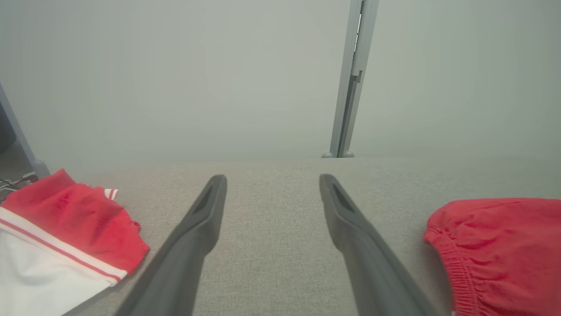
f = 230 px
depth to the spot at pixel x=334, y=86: 69.8 centimetres.
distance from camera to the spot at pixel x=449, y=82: 72.5 centimetres.
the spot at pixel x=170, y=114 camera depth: 68.1 centimetres.
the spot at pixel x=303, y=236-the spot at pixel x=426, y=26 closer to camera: The spot at pixel x=303, y=236.
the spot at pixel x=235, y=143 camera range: 74.5 centimetres.
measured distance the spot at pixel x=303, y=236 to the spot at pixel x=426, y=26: 70.0 centimetres.
